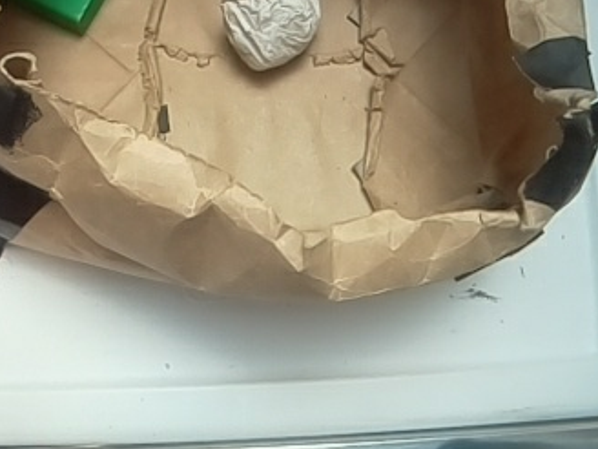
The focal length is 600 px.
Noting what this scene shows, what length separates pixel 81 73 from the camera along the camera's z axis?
282 millimetres

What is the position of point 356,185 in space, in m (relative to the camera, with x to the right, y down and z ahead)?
(0.027, -0.019, 0.300)

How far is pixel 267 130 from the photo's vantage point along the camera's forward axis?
0.297 meters

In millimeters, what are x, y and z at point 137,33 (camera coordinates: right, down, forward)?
(-77, -94, 293)

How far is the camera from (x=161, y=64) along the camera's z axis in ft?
0.960

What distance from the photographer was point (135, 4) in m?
0.296

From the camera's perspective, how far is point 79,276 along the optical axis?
10.40 inches

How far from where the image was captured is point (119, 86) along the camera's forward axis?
285 mm

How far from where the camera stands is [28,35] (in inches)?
11.05

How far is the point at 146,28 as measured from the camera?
0.294 meters

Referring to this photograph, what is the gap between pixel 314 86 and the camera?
306 millimetres
